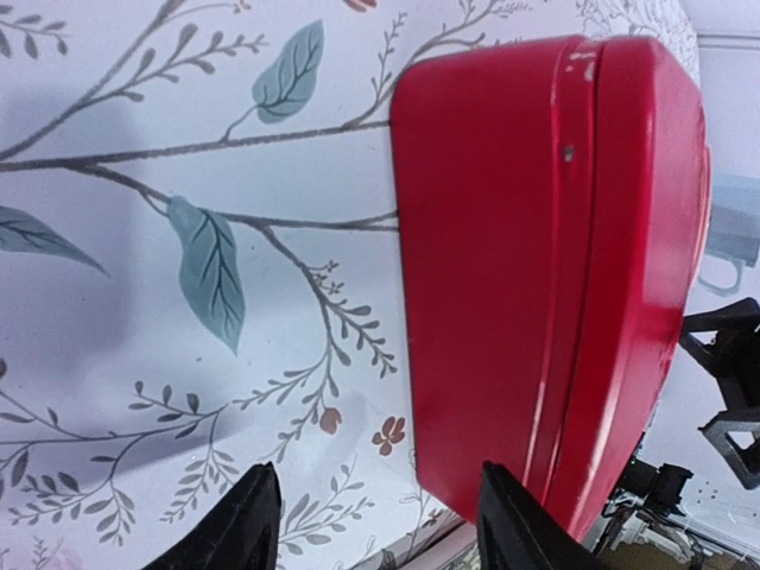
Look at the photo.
Operator: In this wrist-cam shot, is the box @ (545,273) on the left or the right side of the fingers?
Robot: right
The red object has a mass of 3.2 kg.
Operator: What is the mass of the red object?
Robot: 3.2 kg
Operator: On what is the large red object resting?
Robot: A white surface with a leaf-and-branch pattern
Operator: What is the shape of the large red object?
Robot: It is a rectangular block with rounded corners.
Operator: How far does the box @ (545,273) lie from the point of view of this shot? Measure in millimeters. No need to be exact.
Robot: 87 mm
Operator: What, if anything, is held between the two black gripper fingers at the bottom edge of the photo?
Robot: Nothing is held between the two fingers.
